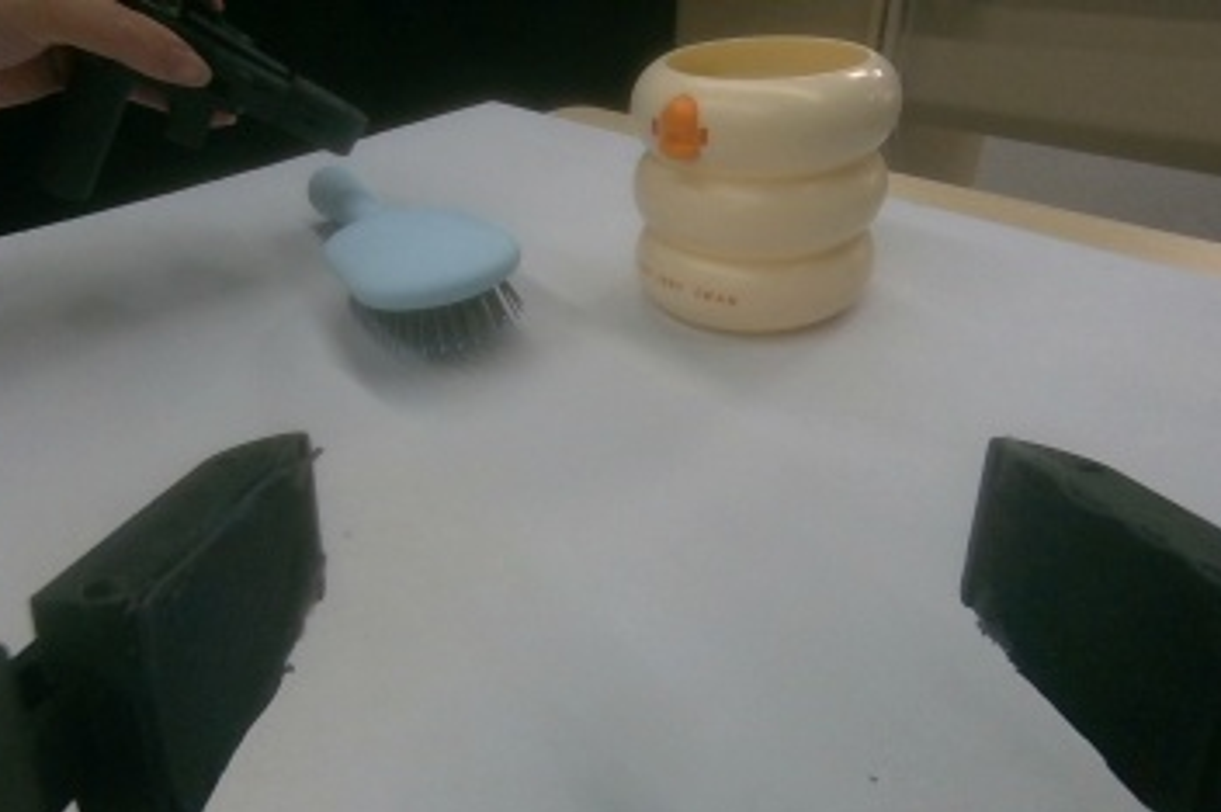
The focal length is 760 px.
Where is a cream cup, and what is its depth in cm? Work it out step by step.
Pixel: (744, 216)
Endpoints: (639, 206), (879, 206)
Apparent size = 879 − 639 = 240 px
Real size ≈ 9.4 cm
Distance = focal length × real size ÷ apparent size = 760 × 9.4 ÷ 240 = 29.8 cm
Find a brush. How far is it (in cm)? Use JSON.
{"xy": [421, 261], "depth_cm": 30.5}
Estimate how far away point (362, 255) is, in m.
0.32
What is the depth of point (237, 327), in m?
0.36
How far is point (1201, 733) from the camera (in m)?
0.06
